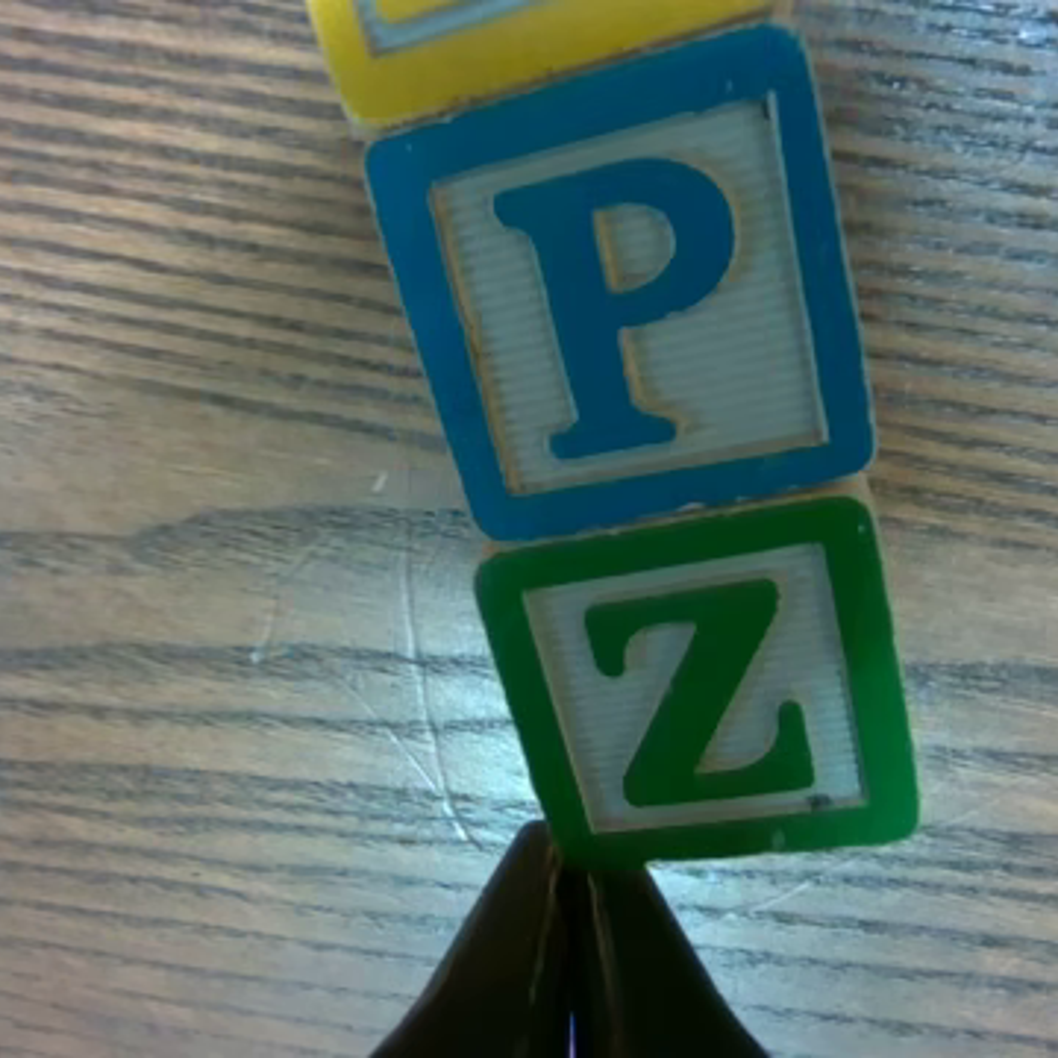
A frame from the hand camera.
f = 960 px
For a two-finger grasp, how wide is the green block seen at x=689, y=633?
(A) 1.5 cm
(B) 6.1 cm
(C) 0.7 cm
(D) 3.0 cm
D
